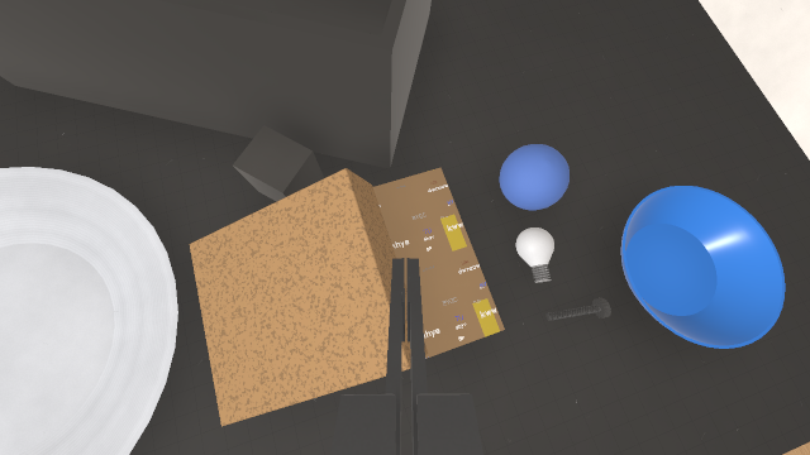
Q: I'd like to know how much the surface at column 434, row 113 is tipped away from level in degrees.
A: 0°
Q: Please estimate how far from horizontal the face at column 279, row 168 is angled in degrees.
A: 0°
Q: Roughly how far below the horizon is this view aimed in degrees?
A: 74°
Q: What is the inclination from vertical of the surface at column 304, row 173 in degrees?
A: 1°
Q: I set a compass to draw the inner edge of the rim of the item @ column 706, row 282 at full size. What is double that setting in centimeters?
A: 11.2 cm
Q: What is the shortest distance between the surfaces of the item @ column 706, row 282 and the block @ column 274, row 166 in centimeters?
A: 22.7 cm
